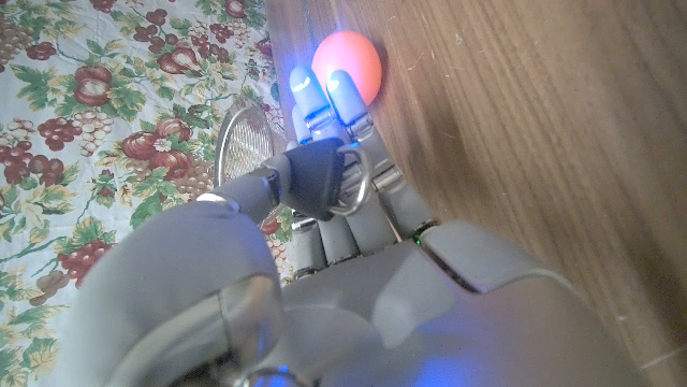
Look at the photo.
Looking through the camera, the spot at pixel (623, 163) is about 10.7 centimetres away.
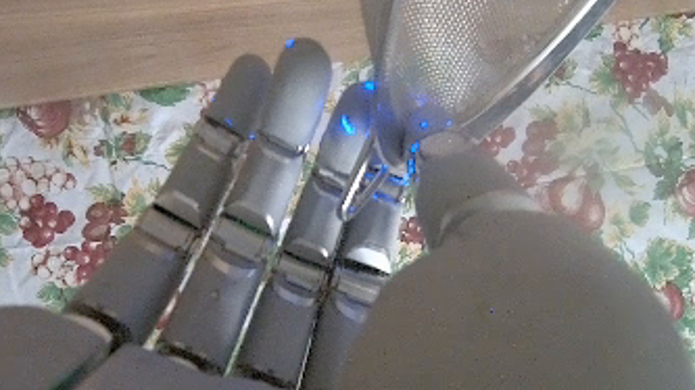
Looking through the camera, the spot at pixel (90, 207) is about 56.8 centimetres away.
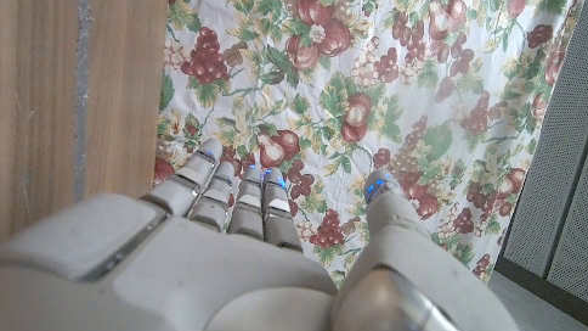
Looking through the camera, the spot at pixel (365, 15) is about 53.3 centimetres away.
